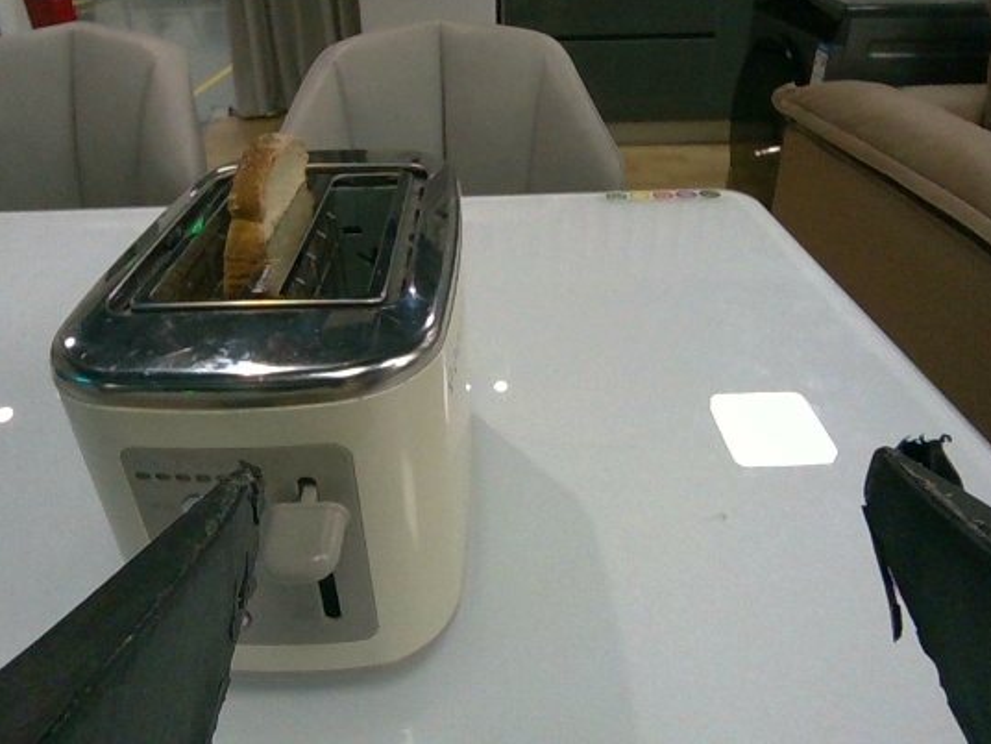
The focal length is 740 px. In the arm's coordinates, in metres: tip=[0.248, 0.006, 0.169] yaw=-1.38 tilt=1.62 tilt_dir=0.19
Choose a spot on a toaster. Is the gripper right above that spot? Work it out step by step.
Toaster: at (270, 413)
Where the gripper would land: below the picture
Offset right in the picture ≈ -0.079 m
Offset up in the picture ≈ 0.123 m
Picture right, in the arm's axes = (cos(yaw), sin(yaw)) = (cos(-1.38), sin(-1.38)) = (0.190, -0.982)
Picture up, in the arm's axes = (-sin(yaw), cos(yaw)) = (0.982, 0.190)
Move = offset right × picture right + offset up × picture up = -0.079 × (0.190, -0.982) + 0.123 × (0.982, 0.190) = (0.106, 0.101) m
Goal = tip + move = (0.248, 0.006) + (0.106, 0.101) = (0.354, 0.107) m
Distance to move = √(0.106² + 0.101²) = 0.146 m
Lined up (within 0.02 m)? 0.146 ≥ 0.02, so no
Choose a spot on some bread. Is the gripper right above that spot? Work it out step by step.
Bread: at (265, 210)
Where the gripper would land: below the picture
Offset right in the picture ≈ -0.105 m
Offset up in the picture ≈ 0.238 m
Picture right, in the arm's axes = (cos(yaw), sin(yaw)) = (cos(-1.38), sin(-1.38)) = (0.190, -0.982)
Picture up, in the arm's axes = (-sin(yaw), cos(yaw)) = (0.982, 0.190)
Move = offset right × picture right + offset up × picture up = -0.105 × (0.190, -0.982) + 0.238 × (0.982, 0.190) = (0.214, 0.148) m
Goal = tip + move = (0.248, 0.006) + (0.214, 0.148) = (0.462, 0.154) m
Distance to move = √(0.214² + 0.148²) = 0.260 m
Lined up (within 0.02 m)? 0.260 ≥ 0.02, so no
